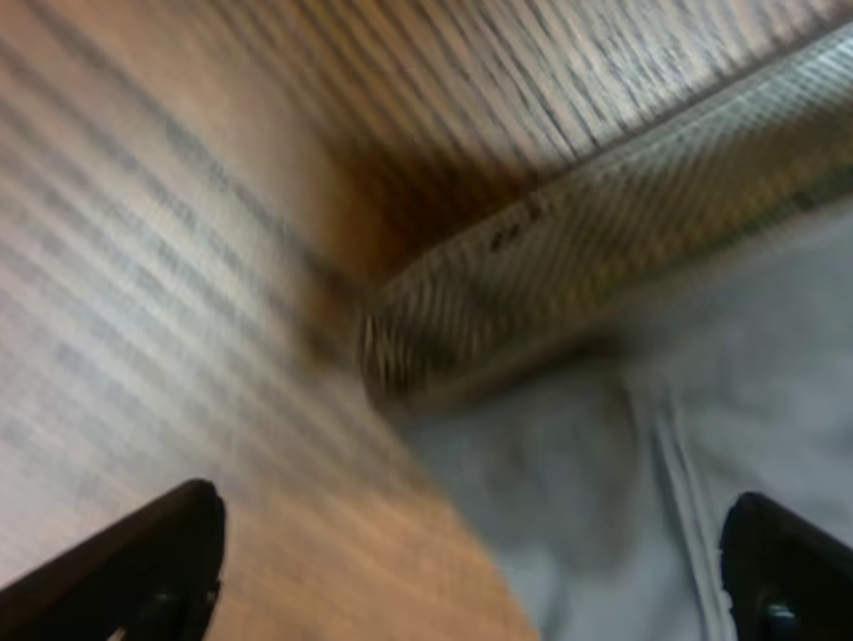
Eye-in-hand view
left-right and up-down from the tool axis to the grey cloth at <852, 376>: Right 77 mm / up 1 mm.
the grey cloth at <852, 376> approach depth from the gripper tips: 36 mm.
